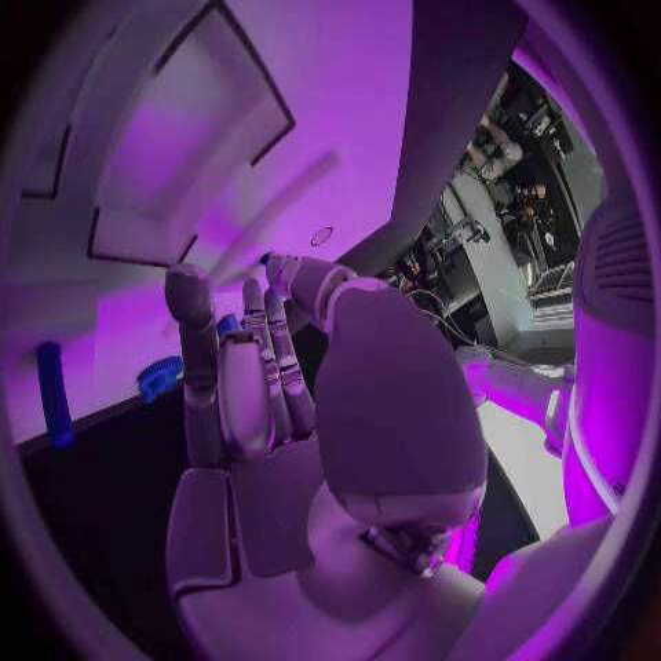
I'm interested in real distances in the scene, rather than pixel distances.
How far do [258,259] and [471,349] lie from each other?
19.97 inches

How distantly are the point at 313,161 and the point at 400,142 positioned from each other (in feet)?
0.234

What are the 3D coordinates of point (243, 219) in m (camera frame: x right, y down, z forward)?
(-0.045, -0.048, 0.089)

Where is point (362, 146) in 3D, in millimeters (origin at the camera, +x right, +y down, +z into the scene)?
(22, -89, 91)

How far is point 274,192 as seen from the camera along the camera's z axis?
0.086 m

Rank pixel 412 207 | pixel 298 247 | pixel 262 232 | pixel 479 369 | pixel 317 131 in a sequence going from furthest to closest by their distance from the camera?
pixel 479 369 > pixel 412 207 > pixel 298 247 > pixel 262 232 > pixel 317 131

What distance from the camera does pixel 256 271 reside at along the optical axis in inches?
5.61

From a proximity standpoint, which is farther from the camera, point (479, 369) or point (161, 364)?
point (479, 369)

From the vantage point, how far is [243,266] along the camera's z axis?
0.125 metres

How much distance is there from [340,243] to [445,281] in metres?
1.524

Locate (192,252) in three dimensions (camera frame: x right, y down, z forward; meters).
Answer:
(-0.072, -0.033, 0.081)

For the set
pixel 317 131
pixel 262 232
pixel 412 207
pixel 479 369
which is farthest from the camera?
pixel 479 369

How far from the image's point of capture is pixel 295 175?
0.085 metres

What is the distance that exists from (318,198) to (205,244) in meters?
0.075

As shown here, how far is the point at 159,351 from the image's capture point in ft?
0.468

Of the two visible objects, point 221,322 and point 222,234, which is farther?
point 221,322

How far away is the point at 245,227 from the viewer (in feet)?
0.313

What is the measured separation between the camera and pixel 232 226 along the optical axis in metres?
0.087

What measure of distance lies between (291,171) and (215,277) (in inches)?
3.02

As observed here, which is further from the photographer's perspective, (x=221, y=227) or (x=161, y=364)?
(x=161, y=364)

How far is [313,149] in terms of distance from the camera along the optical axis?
7.7 cm

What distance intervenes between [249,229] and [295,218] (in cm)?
3.2

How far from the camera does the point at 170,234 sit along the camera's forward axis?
2.03 inches
